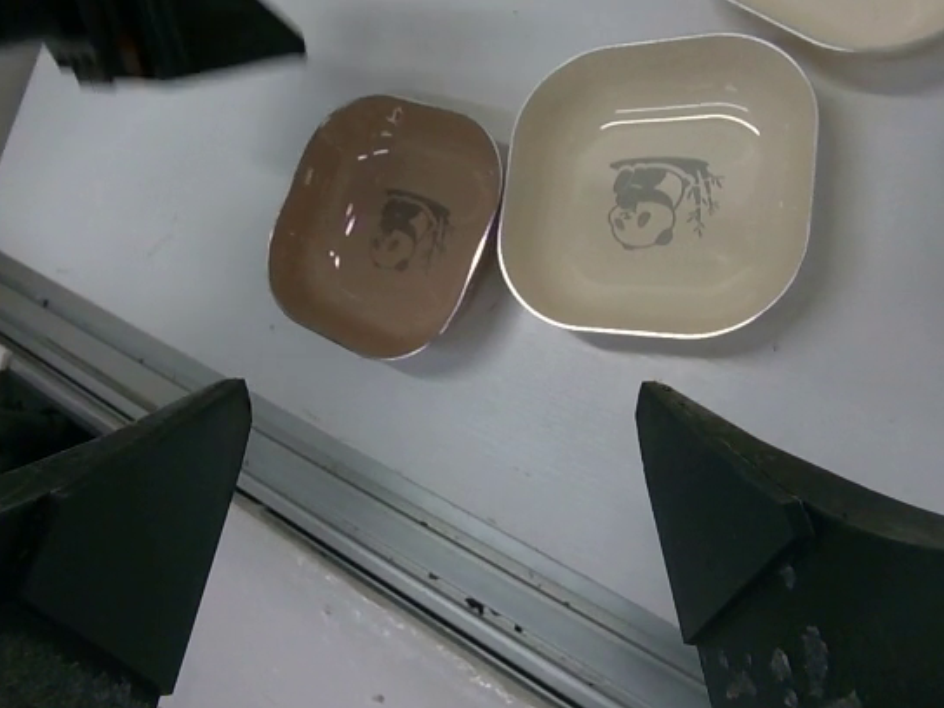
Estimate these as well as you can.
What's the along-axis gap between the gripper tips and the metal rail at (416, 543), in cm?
about 6.6 cm
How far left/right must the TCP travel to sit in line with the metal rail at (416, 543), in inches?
left by 0.9 in
